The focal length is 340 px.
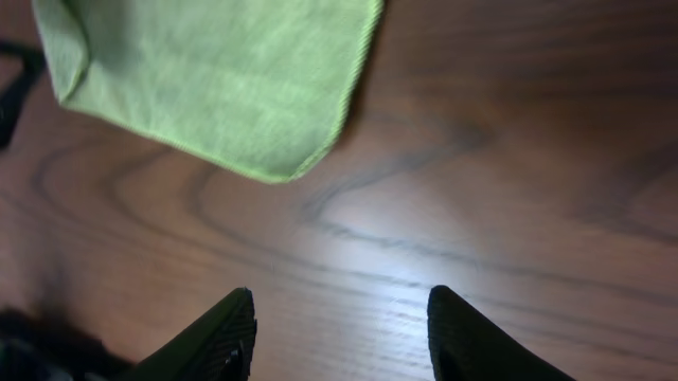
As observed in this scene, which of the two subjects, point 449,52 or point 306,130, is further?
point 306,130

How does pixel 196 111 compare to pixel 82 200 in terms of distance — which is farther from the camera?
pixel 82 200

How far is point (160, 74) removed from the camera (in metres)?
0.23

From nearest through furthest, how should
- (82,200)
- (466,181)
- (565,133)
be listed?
(565,133) < (466,181) < (82,200)

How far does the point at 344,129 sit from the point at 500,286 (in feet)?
0.36

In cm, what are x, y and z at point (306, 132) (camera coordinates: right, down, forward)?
(-1.6, -3.2, 19.3)

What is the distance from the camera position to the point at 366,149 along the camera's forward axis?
0.591 ft

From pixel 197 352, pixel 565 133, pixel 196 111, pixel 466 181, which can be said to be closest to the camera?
pixel 197 352

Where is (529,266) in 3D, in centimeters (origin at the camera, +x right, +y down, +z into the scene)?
(8.8, 3.5, 15.6)

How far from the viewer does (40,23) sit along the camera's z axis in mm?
278

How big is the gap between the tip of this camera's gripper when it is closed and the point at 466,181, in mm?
98

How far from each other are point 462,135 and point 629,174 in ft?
0.21

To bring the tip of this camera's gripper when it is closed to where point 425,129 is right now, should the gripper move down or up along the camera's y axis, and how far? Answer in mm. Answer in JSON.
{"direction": "up", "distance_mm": 63}

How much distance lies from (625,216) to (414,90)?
0.334ft

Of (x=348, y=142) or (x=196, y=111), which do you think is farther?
(x=196, y=111)

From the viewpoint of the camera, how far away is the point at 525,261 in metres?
0.16

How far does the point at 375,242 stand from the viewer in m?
0.19

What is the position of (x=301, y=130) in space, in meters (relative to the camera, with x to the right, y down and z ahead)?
(-0.020, -0.033, 0.195)

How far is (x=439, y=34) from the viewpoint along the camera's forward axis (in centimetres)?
15.5

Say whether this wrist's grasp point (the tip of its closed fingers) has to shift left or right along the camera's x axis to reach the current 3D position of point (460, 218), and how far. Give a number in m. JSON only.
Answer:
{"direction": "right", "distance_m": 0.060}

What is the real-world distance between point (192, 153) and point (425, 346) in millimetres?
190

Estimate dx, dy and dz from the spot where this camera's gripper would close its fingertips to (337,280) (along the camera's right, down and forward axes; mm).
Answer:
(1, 19, 107)

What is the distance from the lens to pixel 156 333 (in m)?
0.29

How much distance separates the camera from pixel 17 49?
198 millimetres

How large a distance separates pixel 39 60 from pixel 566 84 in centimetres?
29.6

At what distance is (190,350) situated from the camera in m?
0.06

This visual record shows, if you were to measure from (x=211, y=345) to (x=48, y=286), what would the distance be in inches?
16.05
